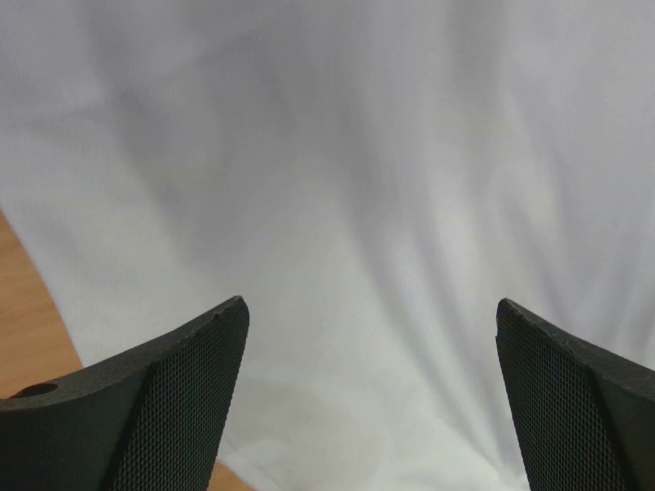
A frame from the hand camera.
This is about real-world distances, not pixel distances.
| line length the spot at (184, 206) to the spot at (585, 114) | 19.2 centimeters. |
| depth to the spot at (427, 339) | 26.1 centimeters. |
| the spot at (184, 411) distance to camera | 10.1 centimeters. |
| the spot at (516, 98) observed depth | 19.3 centimeters. |
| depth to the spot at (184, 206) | 18.5 centimeters. |
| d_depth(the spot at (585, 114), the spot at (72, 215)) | 2.9 centimeters. |
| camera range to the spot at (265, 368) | 24.1 centimeters. |
